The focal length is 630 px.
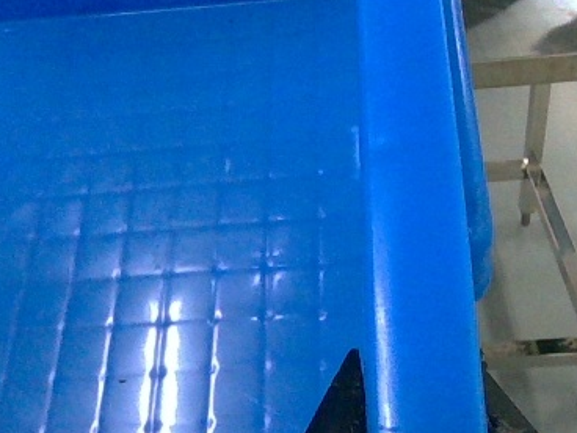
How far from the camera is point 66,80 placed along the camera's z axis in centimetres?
32.4

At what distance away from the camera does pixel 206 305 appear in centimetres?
26.2

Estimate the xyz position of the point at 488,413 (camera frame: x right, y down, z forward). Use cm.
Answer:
(2.6, 2.6, 8.0)

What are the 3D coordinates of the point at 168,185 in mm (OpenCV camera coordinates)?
(-54, -14, 291)

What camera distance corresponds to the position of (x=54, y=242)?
287mm

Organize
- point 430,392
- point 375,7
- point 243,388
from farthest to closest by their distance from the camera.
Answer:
point 243,388 > point 375,7 > point 430,392

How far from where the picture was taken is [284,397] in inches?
9.38

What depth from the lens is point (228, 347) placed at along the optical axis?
25.2 cm

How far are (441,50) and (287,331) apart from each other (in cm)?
16.6

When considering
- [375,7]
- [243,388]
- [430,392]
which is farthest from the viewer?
[243,388]

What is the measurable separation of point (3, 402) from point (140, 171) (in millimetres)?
111

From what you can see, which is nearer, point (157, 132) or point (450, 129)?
point (450, 129)

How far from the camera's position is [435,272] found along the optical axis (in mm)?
87

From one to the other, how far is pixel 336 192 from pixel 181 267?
7.4cm

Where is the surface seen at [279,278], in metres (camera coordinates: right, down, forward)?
(-0.003, 0.026, 0.262)

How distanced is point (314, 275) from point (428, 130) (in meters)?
0.170

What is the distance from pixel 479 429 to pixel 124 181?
24.6 cm

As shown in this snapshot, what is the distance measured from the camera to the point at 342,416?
0.262ft

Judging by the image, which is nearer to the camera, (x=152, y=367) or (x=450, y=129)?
(x=450, y=129)

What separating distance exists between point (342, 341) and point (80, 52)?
20.1cm

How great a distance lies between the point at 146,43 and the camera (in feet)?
1.060

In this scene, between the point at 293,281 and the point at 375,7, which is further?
the point at 293,281

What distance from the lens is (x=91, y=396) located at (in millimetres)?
253
